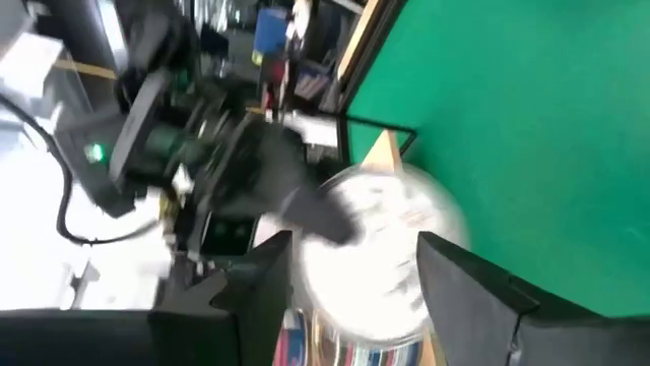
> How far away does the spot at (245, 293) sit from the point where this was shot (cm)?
~6 cm
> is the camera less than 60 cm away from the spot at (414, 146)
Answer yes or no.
Yes
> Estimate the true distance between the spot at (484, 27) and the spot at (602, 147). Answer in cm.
~19 cm
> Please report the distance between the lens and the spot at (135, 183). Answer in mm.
~174 mm
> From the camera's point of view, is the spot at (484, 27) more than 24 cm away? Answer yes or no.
Yes
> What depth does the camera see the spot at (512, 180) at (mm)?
~283 mm
